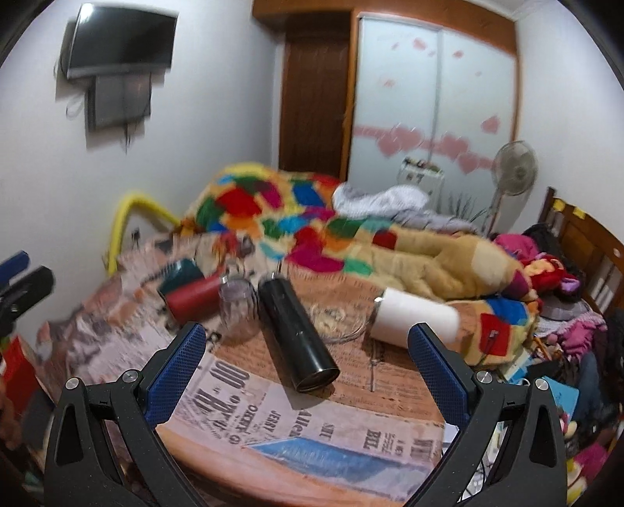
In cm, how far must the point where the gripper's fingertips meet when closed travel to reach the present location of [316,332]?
20.7

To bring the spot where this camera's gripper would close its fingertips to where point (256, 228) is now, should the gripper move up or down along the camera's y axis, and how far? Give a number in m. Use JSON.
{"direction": "up", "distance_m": 0.137}

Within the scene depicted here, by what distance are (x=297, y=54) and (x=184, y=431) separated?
3230mm

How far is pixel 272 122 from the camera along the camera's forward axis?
8.633ft

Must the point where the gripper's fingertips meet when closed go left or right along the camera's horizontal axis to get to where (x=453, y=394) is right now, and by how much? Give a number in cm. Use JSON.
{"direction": "right", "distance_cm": 5.5}

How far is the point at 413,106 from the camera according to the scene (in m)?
1.603

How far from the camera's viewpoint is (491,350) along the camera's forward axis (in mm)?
444

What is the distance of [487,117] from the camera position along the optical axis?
1360 millimetres

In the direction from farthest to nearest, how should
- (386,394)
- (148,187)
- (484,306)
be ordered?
1. (148,187)
2. (484,306)
3. (386,394)

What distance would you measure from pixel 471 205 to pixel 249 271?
2.117 meters

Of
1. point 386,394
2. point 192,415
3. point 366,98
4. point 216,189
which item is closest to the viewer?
point 192,415

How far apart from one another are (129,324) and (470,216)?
2.472m

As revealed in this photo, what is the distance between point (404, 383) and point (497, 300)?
0.487 meters

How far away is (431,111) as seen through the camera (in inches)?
61.37

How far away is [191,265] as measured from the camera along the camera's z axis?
16.62 inches

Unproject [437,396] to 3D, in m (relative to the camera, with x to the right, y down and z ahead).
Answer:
(0.056, 0.058, 0.077)

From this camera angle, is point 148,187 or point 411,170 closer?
point 148,187

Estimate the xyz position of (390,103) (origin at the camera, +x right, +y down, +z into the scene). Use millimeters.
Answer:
(741, -1328, 1661)

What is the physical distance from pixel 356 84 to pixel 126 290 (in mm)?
2174

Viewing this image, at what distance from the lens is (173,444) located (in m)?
0.211

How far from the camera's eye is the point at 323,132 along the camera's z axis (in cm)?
253.1

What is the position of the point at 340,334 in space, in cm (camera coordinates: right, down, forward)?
(6.0, 12.6, 38.5)

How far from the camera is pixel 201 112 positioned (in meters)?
1.497

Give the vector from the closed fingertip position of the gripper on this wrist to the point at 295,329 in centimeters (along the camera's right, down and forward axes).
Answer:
(-1.3, 6.1, 19.1)

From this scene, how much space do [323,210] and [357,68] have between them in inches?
63.93

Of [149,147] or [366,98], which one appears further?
[366,98]

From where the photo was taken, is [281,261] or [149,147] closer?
[281,261]
